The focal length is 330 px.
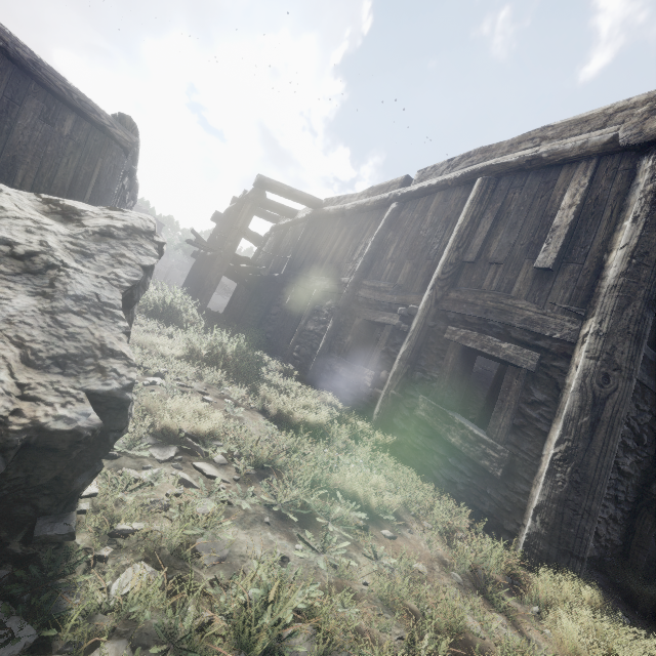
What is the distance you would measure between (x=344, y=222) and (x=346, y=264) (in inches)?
76.9

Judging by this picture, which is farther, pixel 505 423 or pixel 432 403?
pixel 432 403

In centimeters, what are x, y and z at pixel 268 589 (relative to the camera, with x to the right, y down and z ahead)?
(-27, 119, 149)

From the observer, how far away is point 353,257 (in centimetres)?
828

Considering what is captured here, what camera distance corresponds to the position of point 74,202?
237cm

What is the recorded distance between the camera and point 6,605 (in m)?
1.01

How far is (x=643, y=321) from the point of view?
3197 mm

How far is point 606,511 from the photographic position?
3.99 meters

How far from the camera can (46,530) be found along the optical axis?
1332mm

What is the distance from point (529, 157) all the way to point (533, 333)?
2970 mm

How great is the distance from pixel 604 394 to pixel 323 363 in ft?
16.2

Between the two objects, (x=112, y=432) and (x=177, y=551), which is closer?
(x=112, y=432)

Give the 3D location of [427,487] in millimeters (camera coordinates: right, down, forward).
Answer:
(1159, 1849, 3805)

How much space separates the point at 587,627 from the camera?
7.18 feet

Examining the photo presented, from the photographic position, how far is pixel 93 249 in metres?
1.85

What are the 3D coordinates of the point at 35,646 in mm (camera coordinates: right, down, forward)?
(-890, 968, 998)

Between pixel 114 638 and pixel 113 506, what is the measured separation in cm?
61

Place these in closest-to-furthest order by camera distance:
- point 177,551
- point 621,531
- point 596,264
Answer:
point 177,551
point 596,264
point 621,531

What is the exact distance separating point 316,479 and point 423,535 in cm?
102

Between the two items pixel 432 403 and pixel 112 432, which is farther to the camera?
pixel 432 403

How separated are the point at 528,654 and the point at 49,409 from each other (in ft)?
8.52

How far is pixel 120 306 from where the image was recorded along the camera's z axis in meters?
1.57

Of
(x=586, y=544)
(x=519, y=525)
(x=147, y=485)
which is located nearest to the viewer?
(x=147, y=485)
